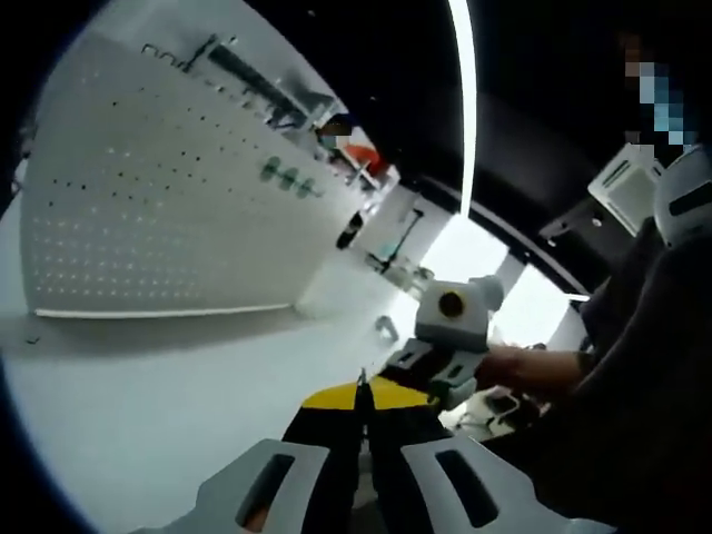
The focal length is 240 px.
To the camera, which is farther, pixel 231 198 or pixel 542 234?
pixel 542 234

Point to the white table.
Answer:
[167, 412]

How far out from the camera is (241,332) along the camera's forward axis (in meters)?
0.443

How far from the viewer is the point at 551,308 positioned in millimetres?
4008

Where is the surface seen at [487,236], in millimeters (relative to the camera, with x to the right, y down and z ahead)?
(3080, -855, 5048)

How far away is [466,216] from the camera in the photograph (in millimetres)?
5188

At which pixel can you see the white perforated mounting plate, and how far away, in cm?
(167,200), 23.3 cm

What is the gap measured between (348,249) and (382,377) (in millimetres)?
2205

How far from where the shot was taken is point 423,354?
20.1 centimetres

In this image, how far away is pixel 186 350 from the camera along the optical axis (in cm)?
30.0

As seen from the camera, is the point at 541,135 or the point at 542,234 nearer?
the point at 541,135

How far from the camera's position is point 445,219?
538.4 cm

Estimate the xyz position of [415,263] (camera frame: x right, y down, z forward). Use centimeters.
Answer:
(131.1, -20.9, 544.6)

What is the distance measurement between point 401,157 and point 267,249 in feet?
15.155

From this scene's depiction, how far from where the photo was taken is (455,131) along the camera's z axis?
2.676 metres

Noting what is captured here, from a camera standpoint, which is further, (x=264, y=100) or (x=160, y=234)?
(x=264, y=100)

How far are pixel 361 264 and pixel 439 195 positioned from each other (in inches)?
168.22

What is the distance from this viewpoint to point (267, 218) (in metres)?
0.414

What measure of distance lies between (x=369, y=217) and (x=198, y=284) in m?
5.011
